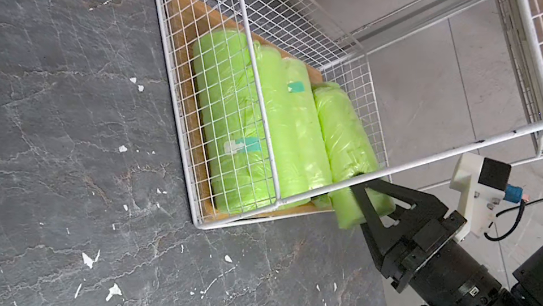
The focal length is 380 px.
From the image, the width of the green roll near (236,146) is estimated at 1.8 inches.
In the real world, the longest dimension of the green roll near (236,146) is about 5.2 inches.
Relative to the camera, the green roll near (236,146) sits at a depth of 11.4 inches.
